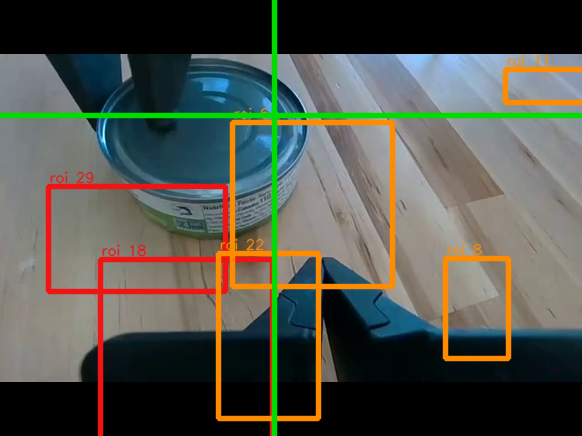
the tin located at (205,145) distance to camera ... 13.0 centimetres
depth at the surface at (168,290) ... 11.9 centimetres
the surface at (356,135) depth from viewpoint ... 18.1 centimetres
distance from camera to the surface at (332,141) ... 17.5 centimetres
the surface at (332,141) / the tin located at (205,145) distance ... 7.8 centimetres
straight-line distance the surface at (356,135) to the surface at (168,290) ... 13.5 centimetres
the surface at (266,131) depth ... 13.7 centimetres
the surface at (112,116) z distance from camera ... 12.9 centimetres
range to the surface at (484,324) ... 12.8 centimetres
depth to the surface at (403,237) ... 14.7 centimetres
